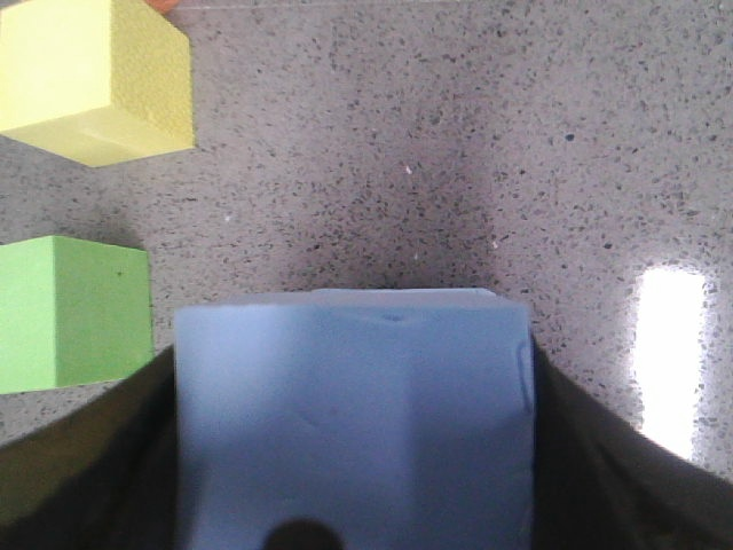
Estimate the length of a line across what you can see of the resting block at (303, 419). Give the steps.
Actual size ≈ 5.6 cm
Edge pixels: (179, 419), (533, 419)
Apparent size = 533 - 179 = 354 px
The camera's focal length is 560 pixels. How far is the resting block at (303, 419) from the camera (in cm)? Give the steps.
Depth = focal length × actual size / apparent size = 560 × 5.6 / 354 = 8.9 cm
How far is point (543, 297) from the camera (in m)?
0.23
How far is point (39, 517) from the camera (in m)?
0.06
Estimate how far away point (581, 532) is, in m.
0.08
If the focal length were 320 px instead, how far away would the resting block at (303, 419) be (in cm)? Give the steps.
Depth = focal length × actual size / apparent size = 320 × 5.6 / 354 = 5.1 cm
